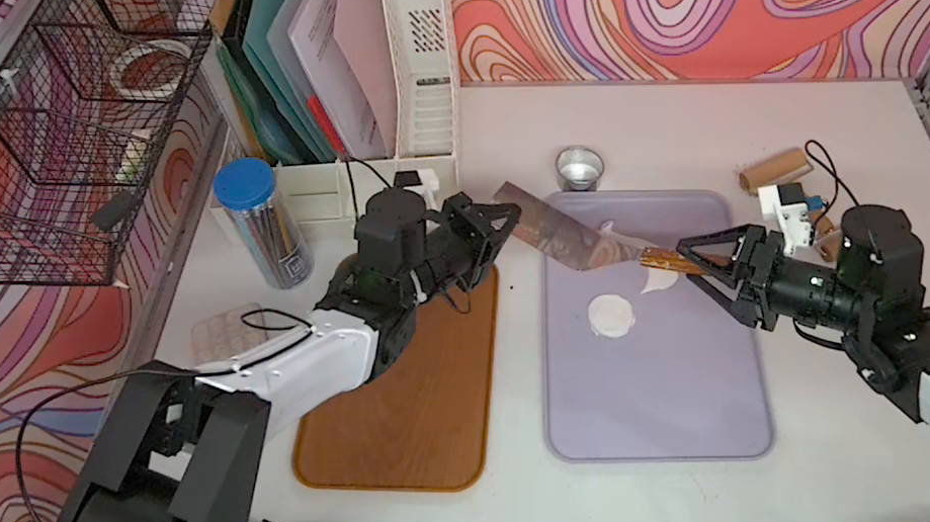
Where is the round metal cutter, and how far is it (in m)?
(578, 166), 1.113 m
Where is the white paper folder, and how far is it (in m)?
(339, 37), 0.859 m
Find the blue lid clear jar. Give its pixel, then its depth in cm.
(267, 229), 89.3 cm
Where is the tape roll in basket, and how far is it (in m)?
(119, 69), 0.878 m
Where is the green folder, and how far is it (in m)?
(293, 137), 0.974 m
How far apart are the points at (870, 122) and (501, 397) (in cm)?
73.3
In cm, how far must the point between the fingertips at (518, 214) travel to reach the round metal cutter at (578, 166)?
25.9
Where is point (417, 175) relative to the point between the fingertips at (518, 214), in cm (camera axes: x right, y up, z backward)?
-11.5, 4.7, 2.3
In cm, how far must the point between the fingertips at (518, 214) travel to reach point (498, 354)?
19.0
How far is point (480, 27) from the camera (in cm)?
118.6
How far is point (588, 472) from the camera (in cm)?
84.1
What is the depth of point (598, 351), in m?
0.927
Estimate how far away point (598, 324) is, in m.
0.953
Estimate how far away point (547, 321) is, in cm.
95.5
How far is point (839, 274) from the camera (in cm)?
67.2
